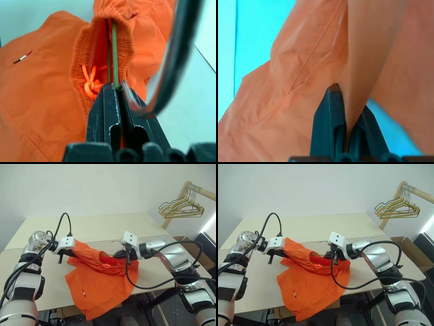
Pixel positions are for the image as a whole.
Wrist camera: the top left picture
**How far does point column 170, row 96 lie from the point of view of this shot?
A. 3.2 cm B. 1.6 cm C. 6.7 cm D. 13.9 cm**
C. 6.7 cm

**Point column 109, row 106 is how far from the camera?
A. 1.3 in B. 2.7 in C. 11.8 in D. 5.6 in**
B. 2.7 in

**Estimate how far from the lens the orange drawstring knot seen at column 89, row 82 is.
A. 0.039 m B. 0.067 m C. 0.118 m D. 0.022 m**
C. 0.118 m

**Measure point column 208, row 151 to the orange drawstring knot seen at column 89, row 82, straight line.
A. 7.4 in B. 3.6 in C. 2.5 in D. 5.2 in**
B. 3.6 in

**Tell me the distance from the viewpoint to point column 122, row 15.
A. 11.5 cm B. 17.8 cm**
A. 11.5 cm

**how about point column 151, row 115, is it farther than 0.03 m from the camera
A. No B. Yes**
B. Yes

